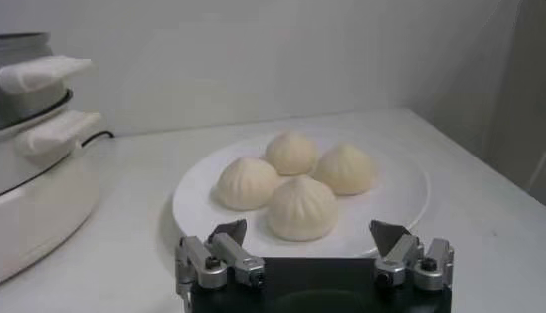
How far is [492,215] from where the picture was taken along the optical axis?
365mm

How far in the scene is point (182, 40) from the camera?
640 mm

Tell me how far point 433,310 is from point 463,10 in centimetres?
69.5

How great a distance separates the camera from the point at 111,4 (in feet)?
1.998

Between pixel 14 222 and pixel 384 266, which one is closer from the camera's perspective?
pixel 384 266

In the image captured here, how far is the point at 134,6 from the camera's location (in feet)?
2.007

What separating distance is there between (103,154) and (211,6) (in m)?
0.336

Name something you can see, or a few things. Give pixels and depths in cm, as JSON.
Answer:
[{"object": "white plate", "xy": [395, 189], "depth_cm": 40.1}]

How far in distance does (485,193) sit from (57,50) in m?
0.759

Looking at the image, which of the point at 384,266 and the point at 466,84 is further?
the point at 466,84

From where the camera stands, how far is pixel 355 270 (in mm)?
156

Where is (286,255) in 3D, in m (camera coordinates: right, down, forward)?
(0.014, 0.095, 0.318)

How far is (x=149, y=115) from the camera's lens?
0.701 meters

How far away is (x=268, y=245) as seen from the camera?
0.333 meters

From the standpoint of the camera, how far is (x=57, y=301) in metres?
0.311

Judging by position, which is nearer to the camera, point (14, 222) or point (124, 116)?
point (14, 222)

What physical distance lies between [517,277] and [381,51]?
501 mm

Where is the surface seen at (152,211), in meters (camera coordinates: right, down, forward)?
(-0.152, 0.070, 0.428)
